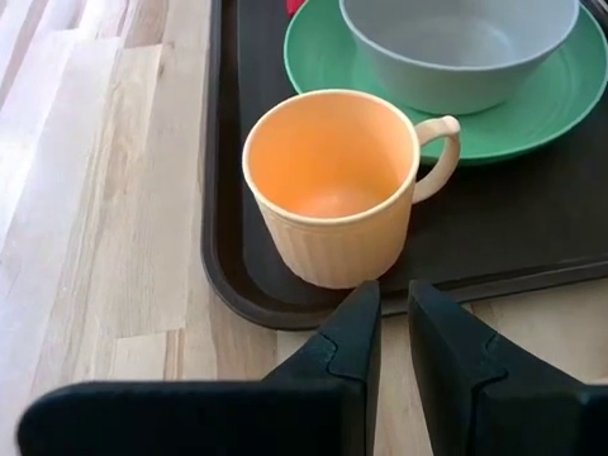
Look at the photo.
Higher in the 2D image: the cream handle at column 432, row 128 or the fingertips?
The cream handle at column 432, row 128.
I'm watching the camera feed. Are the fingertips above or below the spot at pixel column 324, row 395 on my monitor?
Above.
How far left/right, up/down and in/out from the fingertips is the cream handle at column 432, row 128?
2.7 centimetres to the right, 3.2 centimetres up, 12.8 centimetres forward.
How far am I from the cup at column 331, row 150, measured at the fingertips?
15.0 centimetres.
